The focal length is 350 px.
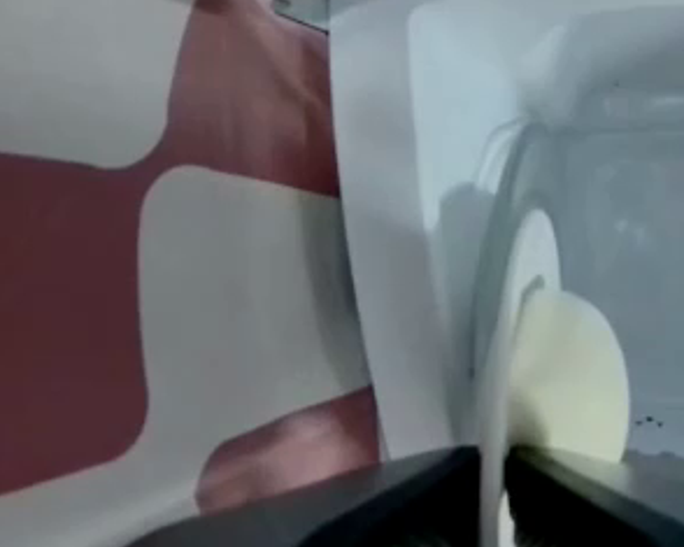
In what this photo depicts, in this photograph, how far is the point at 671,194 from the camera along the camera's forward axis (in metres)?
0.21

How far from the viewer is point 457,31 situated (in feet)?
0.29

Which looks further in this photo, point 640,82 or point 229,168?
point 640,82

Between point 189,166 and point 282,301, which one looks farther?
point 282,301

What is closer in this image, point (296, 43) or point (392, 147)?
point (392, 147)

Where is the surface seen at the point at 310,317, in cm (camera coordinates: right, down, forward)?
(-1.1, 1.5, 12.7)

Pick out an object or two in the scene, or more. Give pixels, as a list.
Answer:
- dish (538, 357)

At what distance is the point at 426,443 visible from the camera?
0.374 feet

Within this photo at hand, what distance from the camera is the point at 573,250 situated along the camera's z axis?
0.28 metres

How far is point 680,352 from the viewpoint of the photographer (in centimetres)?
22.6

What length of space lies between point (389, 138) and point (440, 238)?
0.107 ft

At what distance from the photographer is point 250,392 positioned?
0.360ft

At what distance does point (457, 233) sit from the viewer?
0.11 m

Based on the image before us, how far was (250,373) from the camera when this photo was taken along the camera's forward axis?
11.0 cm

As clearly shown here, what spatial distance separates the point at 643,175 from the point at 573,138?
73 mm

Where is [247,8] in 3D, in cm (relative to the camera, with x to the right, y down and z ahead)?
(-3.4, -7.7, 9.7)

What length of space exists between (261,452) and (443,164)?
106 mm

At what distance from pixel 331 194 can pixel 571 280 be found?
0.27m
